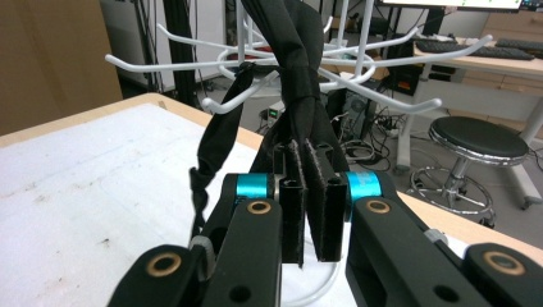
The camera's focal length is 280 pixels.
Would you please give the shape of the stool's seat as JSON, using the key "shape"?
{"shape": "round"}

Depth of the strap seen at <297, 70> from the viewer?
145 millimetres

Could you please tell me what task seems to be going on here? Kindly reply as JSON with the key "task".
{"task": "handling a dark strip of fabric at a white rack with hooked arms"}

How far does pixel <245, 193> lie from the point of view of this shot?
84 millimetres

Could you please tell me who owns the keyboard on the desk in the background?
I'm sorry, but the photo doesn't show who owns it.

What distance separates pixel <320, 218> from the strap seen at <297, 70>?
87 millimetres

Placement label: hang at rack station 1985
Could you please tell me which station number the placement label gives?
Station 1985

